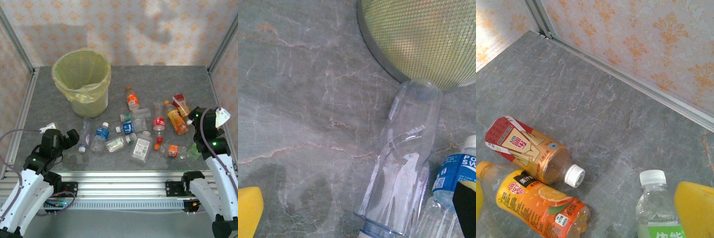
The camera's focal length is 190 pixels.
Input: From where the fingers are now, what move reaches the orange-labelled bottle seen at (536, 198)? Give all three directions. In centimetres, please.
Output: left by 5.6 cm; down by 13.8 cm; forward by 11.6 cm
Input: Is the red-labelled bottle seen at (524, 148) on the left or right of the gripper as seen in the photo?
Output: left
Input: How far forward of the tool tip is the red-labelled bottle seen at (524, 148), along the tool axis? In centimetres, please.
Output: 17.8 cm
